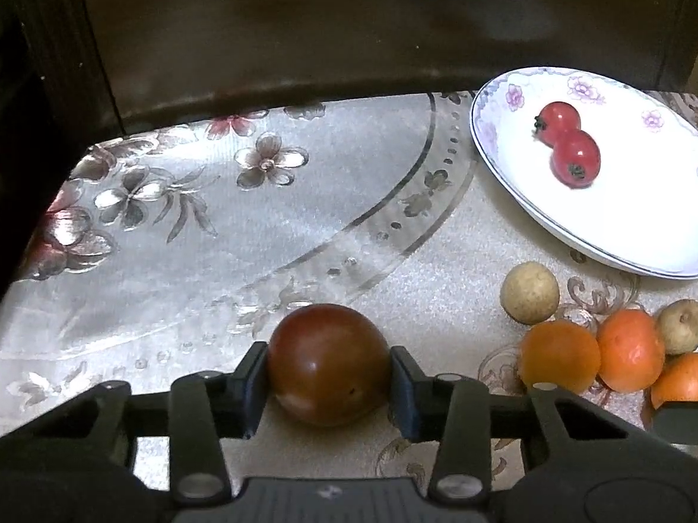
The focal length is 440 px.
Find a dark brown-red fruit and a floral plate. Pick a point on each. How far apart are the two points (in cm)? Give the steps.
Dark brown-red fruit: at (329, 358), depth ≈ 12.7 cm
Floral plate: at (662, 208), depth ≈ 21.0 cm
Difference in the image plane ≈ 20.9 cm
Depth difference = 21.0 - 12.7 = 8.3 cm
Total distance = sqrt(difference in the image plane^2 + depth difference^2) = sqrt(20.9^2 + 8.3^2) = 22.5 cm
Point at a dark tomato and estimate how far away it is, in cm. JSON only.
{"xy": [560, 117], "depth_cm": 23.1}
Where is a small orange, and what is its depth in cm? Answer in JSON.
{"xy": [557, 350], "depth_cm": 14.4}
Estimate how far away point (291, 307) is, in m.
0.19
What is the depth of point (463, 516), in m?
0.05
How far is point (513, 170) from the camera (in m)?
0.22
